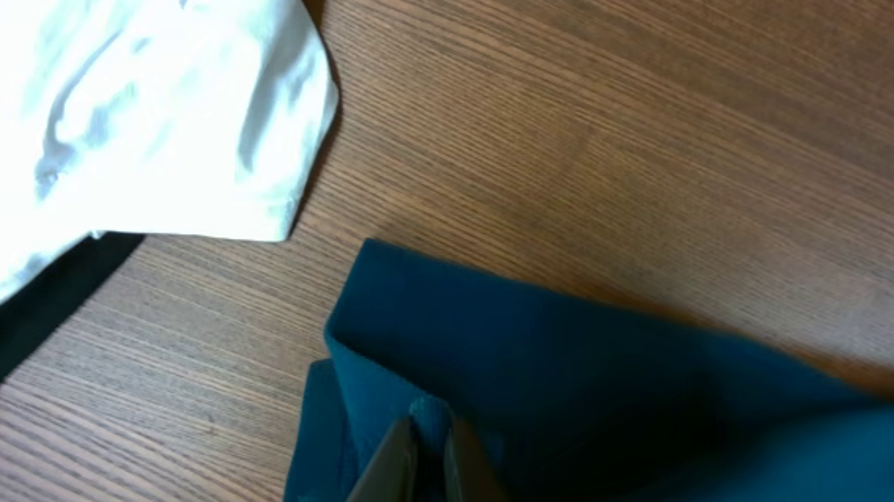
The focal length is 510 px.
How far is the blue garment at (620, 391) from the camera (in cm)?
24.8
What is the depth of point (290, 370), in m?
0.238
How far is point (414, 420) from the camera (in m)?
0.088
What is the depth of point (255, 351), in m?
0.236
